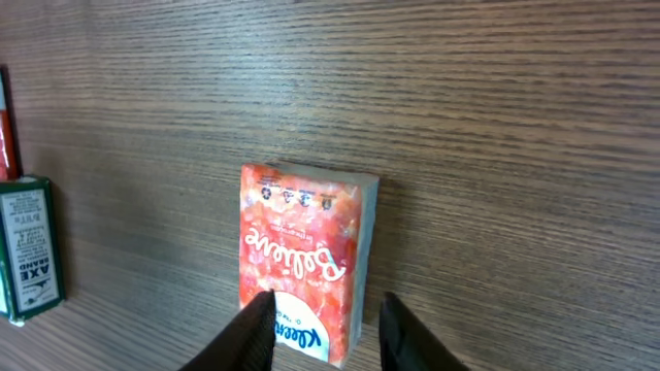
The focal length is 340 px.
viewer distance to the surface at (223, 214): 6.9 inches
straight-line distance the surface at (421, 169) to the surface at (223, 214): 4.1 inches
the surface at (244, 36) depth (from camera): 6.0 inches
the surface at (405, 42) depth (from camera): 5.0 inches
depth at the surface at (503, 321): 5.1 inches
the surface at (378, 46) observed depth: 5.1 inches
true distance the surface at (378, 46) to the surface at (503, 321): 4.6 inches
